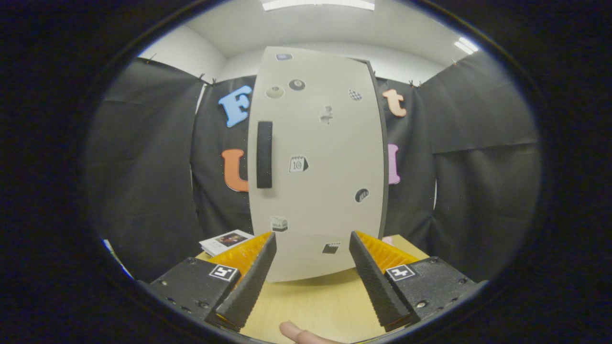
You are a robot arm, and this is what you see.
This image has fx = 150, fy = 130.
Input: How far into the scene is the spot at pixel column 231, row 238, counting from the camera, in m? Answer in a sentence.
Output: The photo places the spot at pixel column 231, row 238 at a depth of 0.606m.
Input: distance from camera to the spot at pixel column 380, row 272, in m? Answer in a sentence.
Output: By my estimate, the spot at pixel column 380, row 272 is 0.072m from the camera.
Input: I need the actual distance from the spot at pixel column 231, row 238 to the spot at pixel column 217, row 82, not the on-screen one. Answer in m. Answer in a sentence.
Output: In the real scene, the spot at pixel column 231, row 238 and the spot at pixel column 217, row 82 are separated by 1.390m, point to point.
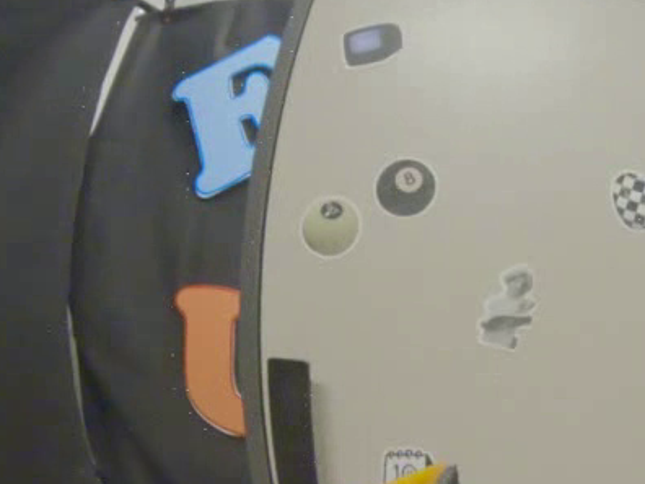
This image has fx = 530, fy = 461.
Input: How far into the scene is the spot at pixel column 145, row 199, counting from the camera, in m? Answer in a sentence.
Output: The photo places the spot at pixel column 145, row 199 at a depth of 1.158m.
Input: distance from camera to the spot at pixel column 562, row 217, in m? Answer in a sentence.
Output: By my estimate, the spot at pixel column 562, row 217 is 0.330m from the camera.
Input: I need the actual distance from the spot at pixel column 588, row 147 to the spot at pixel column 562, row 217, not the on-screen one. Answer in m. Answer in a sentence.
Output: In the real scene, the spot at pixel column 588, row 147 and the spot at pixel column 562, row 217 are separated by 0.063m, point to point.
